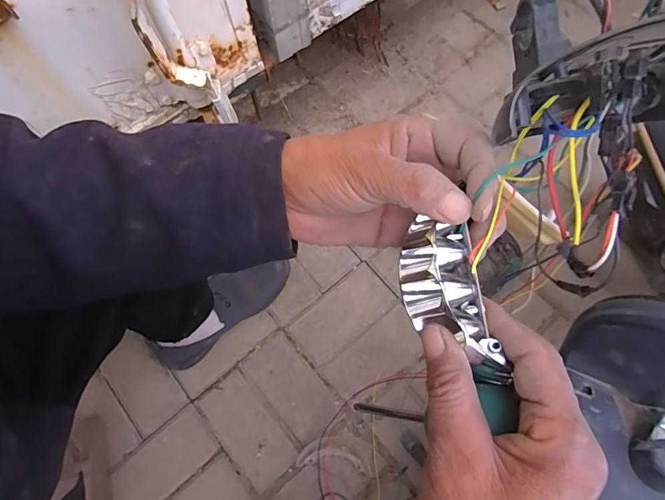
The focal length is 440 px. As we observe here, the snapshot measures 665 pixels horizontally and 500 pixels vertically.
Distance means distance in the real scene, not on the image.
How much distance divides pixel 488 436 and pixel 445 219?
0.329ft

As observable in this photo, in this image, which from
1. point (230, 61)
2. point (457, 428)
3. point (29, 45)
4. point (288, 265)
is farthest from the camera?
point (288, 265)

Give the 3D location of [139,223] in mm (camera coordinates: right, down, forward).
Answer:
(-115, -16, 258)

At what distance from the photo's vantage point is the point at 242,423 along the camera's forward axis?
762mm

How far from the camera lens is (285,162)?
0.793 feet

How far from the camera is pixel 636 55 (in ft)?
0.677

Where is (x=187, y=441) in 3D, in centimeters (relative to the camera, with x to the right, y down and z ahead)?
(-25.4, 33.4, 76.0)

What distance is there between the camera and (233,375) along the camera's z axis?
0.789 m

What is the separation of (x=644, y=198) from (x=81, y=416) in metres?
1.040

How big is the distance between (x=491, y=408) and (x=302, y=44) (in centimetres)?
62.7

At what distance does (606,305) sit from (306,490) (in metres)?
0.536

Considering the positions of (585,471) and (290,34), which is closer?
(585,471)

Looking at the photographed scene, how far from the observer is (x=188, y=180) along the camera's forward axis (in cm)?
25.1

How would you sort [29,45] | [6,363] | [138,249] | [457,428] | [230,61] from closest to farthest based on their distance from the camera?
[457,428] < [138,249] < [6,363] < [29,45] < [230,61]

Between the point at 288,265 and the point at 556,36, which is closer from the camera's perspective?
the point at 556,36

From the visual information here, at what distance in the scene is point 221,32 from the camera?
589 mm

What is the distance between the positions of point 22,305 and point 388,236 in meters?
0.250

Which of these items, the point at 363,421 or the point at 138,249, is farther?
the point at 363,421

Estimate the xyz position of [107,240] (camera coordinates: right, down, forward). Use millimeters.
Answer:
(-138, -6, 267)

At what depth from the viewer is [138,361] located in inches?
31.66

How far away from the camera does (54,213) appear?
0.260m

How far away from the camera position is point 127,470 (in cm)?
75.4

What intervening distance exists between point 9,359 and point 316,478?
1.705 feet
